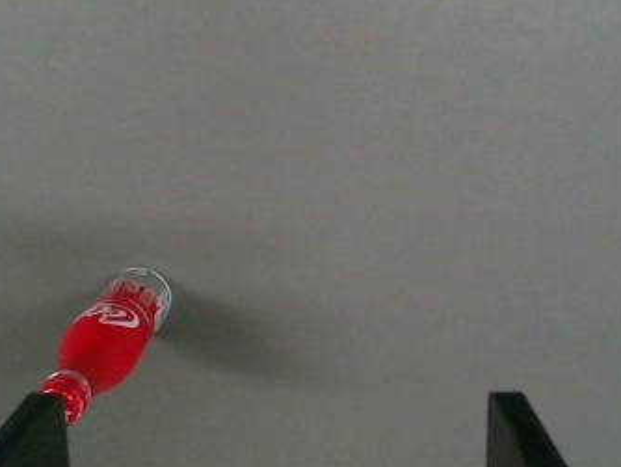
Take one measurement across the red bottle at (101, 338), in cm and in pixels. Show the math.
True size ≈ 5.1 cm
Endpoints: (78, 317), (132, 368)
Size in pixels = √((132 - 78)² + (368 - 317)²) = 74 px
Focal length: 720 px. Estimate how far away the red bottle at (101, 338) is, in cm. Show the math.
Distance = focal length × true size / size in pixels = 720 × 5.1 / 74 = 49.6 cm
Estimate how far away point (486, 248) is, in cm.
59.1
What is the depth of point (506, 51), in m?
0.566
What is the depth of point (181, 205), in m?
0.585
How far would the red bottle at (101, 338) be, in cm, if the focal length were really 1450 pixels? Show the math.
Distance = focal length × true size / size in pixels = 1450 × 5.1 / 74 = 99.9 cm
